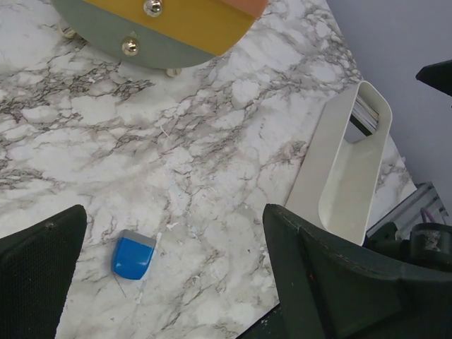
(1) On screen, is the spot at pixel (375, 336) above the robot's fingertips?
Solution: No
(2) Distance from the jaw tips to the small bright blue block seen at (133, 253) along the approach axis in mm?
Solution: 74 mm
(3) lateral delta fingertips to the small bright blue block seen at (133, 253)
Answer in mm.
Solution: Left 57 mm
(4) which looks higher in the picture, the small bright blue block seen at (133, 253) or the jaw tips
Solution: The jaw tips
